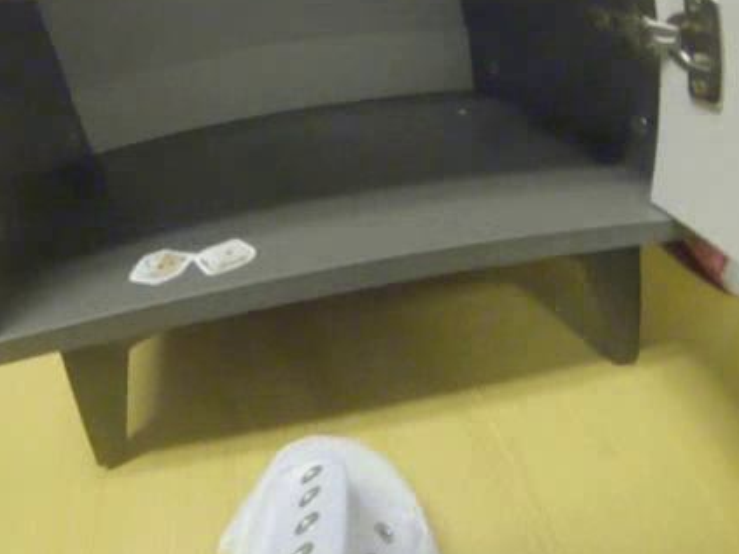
Compute the depth of the spot at x=165, y=387 in camera coordinates. (in cm) Use a full sentence.
The estimated depth of the spot at x=165, y=387 from the camera is 33.8 centimeters.
Distance of the grey shoe cabinet near x=4, y=191 from the lens in cm? Use a full sentence.
From the lens, the grey shoe cabinet near x=4, y=191 is about 26.2 centimeters away.
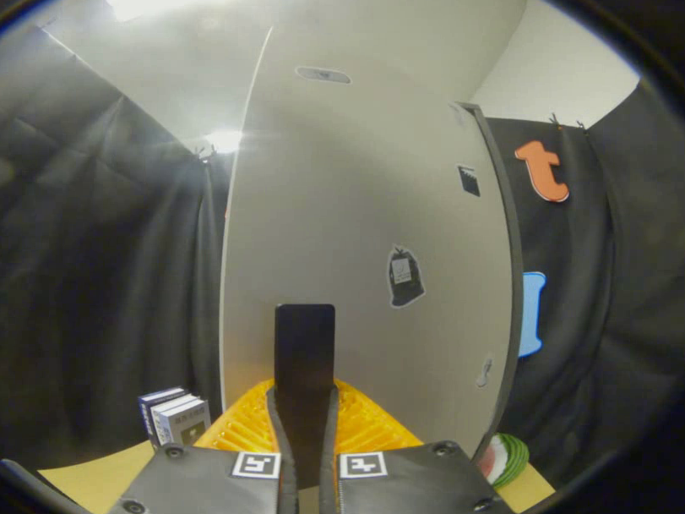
Compute the depth of the spot at x=178, y=436 in camera coordinates. (in cm) Use a full sentence.
The estimated depth of the spot at x=178, y=436 from the camera is 41.3 centimeters.
Distance of the spot at x=165, y=376 from the lens in cm? Use a full sentence.
From the lens, the spot at x=165, y=376 is about 71.6 centimeters away.
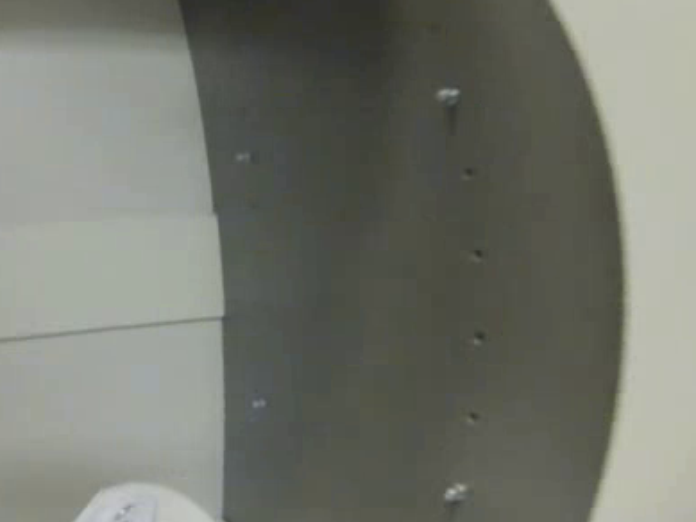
Compute the depth of the spot at x=501, y=210 in camera coordinates. (in cm) Use a full sentence.
The estimated depth of the spot at x=501, y=210 from the camera is 19.7 centimeters.
Distance of the spot at x=185, y=72 from the lens in cm? Use a full sentence.
From the lens, the spot at x=185, y=72 is about 37.5 centimeters away.
